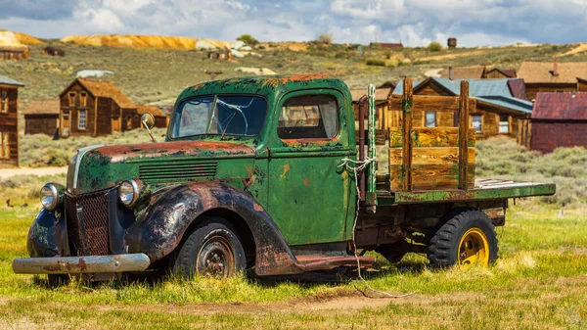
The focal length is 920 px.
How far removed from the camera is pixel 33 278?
10.3 metres

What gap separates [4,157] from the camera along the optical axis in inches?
1779

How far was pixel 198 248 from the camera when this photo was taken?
862 centimetres

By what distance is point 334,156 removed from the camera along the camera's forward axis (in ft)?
32.6

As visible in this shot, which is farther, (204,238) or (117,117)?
(117,117)

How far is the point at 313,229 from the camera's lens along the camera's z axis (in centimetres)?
984

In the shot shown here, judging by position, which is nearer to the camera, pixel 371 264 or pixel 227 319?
pixel 227 319

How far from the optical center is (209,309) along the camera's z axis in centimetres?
809

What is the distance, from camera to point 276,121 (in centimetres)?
955

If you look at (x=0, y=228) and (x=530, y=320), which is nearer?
(x=530, y=320)

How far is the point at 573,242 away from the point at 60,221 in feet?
30.1

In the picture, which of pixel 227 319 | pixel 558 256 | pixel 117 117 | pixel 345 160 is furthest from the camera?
pixel 117 117

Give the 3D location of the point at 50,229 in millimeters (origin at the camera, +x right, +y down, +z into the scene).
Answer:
(-2472, 657, 9344)

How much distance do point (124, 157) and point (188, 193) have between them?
72cm

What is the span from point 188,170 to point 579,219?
1332 centimetres

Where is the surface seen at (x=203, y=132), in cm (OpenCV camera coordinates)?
(-98, -35, 993)

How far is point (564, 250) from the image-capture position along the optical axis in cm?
1430

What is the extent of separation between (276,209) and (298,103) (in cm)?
121

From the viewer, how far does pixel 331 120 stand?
32.9 feet

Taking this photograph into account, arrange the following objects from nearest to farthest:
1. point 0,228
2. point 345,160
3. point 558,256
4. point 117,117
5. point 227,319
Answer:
point 227,319 → point 345,160 → point 558,256 → point 0,228 → point 117,117

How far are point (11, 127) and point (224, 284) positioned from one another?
3911 cm

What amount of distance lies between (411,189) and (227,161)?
2.47m

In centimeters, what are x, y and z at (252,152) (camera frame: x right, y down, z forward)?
(-41, -13, 928)
